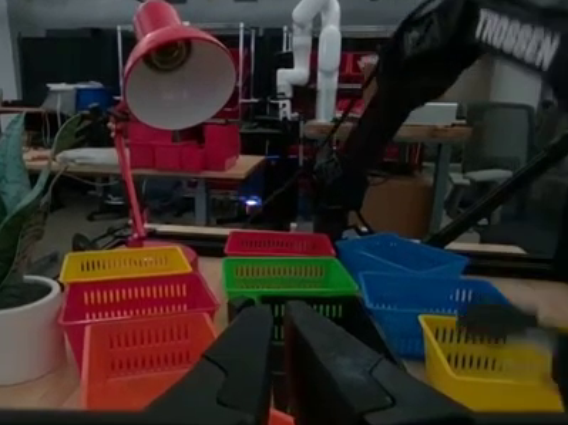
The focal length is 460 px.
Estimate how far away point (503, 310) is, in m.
0.260
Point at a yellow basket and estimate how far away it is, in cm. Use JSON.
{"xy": [91, 265], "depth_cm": 65.4}
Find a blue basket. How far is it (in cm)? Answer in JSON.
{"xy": [402, 296], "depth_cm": 63.8}
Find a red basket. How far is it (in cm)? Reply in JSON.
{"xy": [246, 242], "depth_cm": 73.1}
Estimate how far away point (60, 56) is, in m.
4.353
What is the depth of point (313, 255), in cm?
73.6
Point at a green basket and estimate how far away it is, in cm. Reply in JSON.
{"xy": [259, 277], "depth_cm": 66.0}
